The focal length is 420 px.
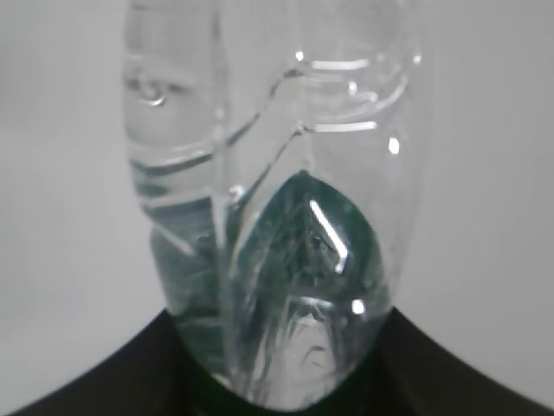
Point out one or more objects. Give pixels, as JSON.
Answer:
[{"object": "bottle", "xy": [277, 199]}]

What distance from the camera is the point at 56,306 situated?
29.0 cm

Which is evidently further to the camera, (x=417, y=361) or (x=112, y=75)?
(x=112, y=75)

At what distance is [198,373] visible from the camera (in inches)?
3.51

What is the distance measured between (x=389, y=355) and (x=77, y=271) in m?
0.287

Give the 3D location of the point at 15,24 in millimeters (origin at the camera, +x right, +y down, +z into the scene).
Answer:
(-155, -98, 251)

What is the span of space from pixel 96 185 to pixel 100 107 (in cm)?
6.1

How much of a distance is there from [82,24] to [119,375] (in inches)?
11.89

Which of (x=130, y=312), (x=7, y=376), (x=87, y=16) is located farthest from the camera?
(x=130, y=312)

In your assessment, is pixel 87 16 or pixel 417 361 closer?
pixel 417 361

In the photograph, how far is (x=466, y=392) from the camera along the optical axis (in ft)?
0.208

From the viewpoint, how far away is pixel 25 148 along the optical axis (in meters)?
0.262

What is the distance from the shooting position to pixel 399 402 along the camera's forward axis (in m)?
0.062

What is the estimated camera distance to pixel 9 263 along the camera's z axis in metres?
0.253

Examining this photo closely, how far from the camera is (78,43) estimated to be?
303mm

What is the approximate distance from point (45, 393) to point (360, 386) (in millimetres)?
272

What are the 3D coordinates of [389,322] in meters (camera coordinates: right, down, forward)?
(0.023, 0.027, 0.089)

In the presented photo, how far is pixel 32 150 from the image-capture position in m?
0.267
